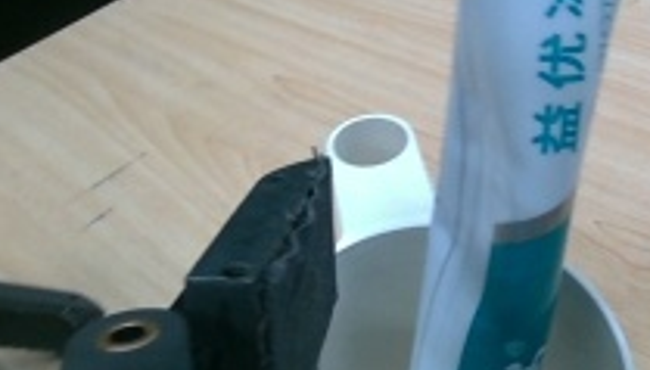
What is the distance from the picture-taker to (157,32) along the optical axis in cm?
43.3

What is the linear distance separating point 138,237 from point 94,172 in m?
0.055

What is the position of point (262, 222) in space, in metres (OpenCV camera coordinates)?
(-0.007, 0.005, 0.086)

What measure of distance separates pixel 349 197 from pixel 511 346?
60mm

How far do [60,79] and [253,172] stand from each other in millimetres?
156

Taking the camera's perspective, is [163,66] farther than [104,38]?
No

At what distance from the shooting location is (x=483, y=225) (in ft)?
0.361

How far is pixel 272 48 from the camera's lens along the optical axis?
0.400 meters

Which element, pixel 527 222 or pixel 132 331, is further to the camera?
pixel 527 222

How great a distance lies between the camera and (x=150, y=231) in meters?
0.310

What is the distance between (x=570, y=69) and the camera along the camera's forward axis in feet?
0.308

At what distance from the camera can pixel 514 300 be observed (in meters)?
0.111

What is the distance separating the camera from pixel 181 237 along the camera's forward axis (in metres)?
0.303

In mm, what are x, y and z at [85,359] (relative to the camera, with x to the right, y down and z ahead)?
(-22, 17, 70)

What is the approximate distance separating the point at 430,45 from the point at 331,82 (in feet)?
0.201

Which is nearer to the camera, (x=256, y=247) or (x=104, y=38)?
(x=256, y=247)

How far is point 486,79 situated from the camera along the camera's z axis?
3.94 inches
